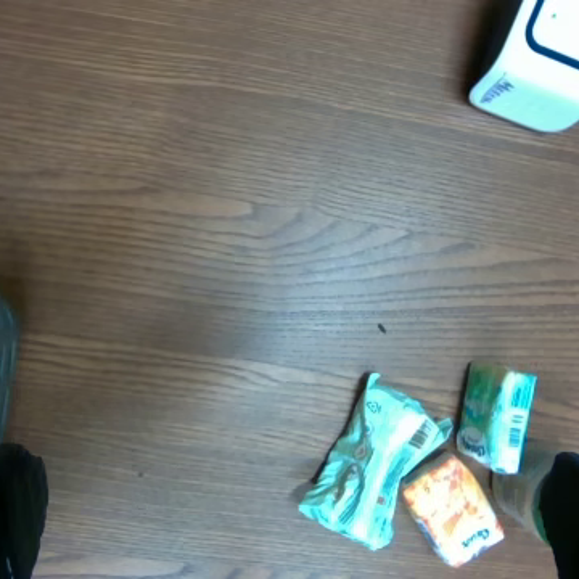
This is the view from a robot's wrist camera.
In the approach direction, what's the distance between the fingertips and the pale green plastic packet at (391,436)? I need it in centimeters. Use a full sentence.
Measured along the approach axis, the fingertips are short of the pale green plastic packet at (391,436) by 23.6 centimeters.
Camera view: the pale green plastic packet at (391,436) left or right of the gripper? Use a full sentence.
For alignment with the pale green plastic packet at (391,436), the direction of travel is right.
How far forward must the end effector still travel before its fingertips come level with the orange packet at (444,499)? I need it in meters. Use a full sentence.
The axial distance from the jaws to the orange packet at (444,499) is 0.221 meters.
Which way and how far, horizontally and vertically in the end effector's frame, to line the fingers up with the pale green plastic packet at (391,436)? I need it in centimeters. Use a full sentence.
Aligning the claw with the pale green plastic packet at (391,436) in the end effector's frame takes 7.8 centimeters right and 20.1 centimeters down.
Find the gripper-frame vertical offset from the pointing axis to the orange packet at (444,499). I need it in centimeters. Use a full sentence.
The gripper's vertical error to the orange packet at (444,499), expressed in its own frame, is 25.1 centimeters down.
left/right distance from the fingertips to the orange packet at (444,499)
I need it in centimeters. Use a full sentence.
Measured left/right from the fingertips, the orange packet at (444,499) sits 12.1 centimeters right.
